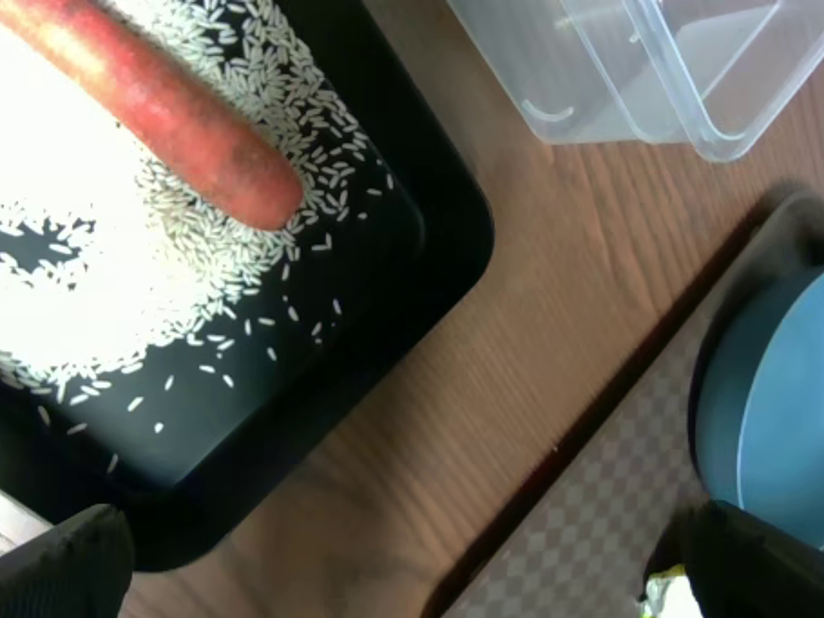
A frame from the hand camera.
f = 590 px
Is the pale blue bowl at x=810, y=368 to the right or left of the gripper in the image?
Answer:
right
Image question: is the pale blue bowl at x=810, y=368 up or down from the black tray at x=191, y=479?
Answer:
up
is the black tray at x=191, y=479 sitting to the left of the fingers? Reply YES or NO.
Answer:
YES
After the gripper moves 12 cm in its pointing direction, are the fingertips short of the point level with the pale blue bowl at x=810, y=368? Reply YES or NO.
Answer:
YES
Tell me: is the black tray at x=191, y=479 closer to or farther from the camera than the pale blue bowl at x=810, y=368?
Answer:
closer
